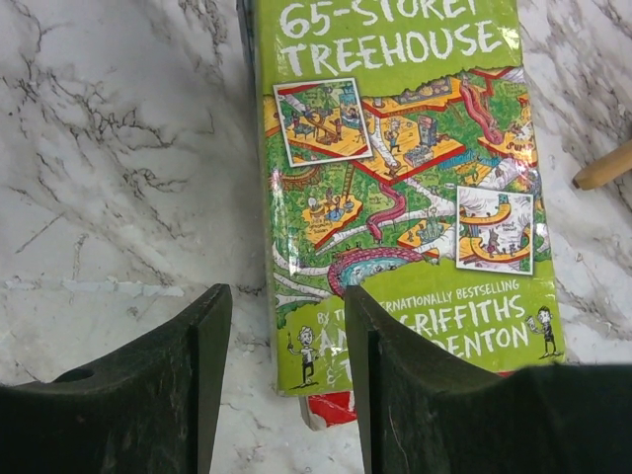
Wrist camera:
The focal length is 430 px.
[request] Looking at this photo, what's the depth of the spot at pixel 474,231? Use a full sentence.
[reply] The distance between the camera and the spot at pixel 474,231 comes out to 19.6 cm.
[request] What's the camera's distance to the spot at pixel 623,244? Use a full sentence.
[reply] The spot at pixel 623,244 lies at roughly 35.8 cm from the camera.
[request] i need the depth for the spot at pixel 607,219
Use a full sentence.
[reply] Seen from the camera, the spot at pixel 607,219 lies at a depth of 35.7 cm.
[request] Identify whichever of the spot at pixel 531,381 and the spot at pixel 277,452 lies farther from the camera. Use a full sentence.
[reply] In this photo, of the spot at pixel 531,381 and the spot at pixel 277,452, the more distant one is the spot at pixel 277,452.
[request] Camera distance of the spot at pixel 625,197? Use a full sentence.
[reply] The z-distance from the camera to the spot at pixel 625,197 is 36.7 cm.
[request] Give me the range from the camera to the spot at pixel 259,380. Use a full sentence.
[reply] From the lens, the spot at pixel 259,380 is about 24.8 cm away.
